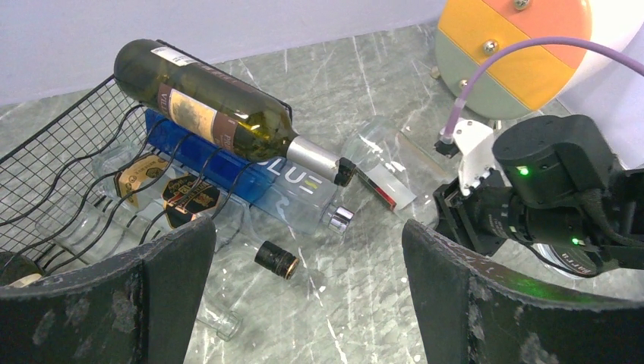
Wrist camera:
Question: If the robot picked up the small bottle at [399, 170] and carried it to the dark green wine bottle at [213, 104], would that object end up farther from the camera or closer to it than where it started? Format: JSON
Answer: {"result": "closer"}

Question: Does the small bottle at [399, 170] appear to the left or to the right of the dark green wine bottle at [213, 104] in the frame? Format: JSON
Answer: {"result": "right"}

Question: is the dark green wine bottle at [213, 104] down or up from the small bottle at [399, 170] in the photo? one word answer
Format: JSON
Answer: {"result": "up"}

